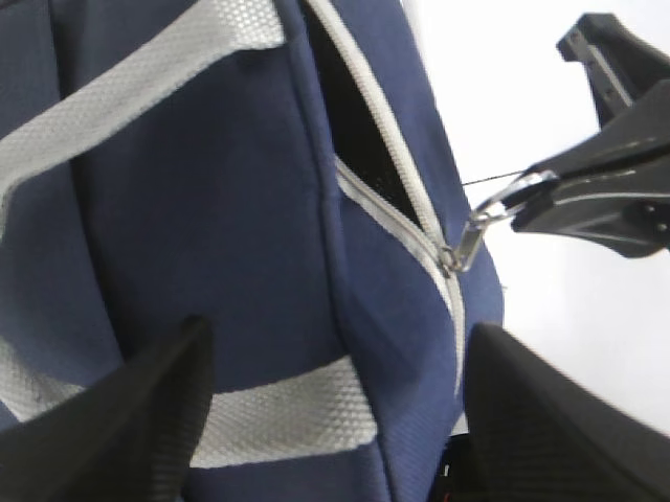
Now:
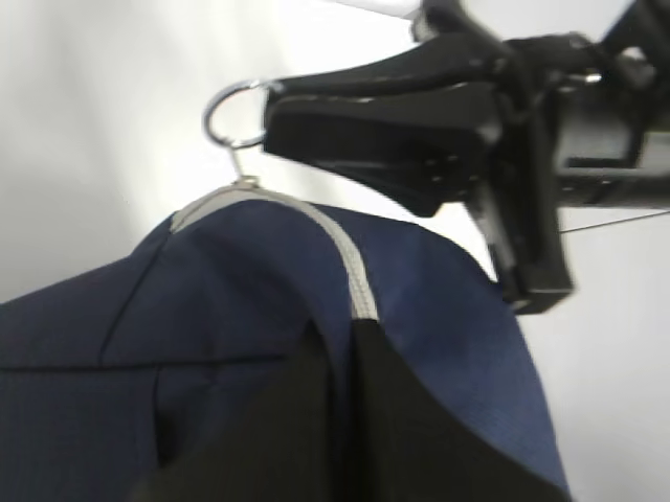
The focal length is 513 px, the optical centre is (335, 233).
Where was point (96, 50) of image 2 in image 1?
out of view
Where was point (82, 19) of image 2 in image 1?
out of view
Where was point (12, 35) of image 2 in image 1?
out of view
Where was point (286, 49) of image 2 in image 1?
out of view
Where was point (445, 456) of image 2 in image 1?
on the gripper
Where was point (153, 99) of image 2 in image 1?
out of view
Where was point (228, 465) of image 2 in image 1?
on the gripper
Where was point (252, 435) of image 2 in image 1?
on the gripper
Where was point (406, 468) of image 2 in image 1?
on the gripper
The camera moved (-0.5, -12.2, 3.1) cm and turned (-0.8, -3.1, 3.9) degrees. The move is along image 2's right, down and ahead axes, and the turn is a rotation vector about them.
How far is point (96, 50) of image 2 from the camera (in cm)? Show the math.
Match in image 1: out of view, so can't triangulate
Depth by eye ~ 33.8 cm
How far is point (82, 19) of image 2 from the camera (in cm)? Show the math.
Match in image 1: out of view, so can't triangulate
Depth by eye ~ 33.5 cm
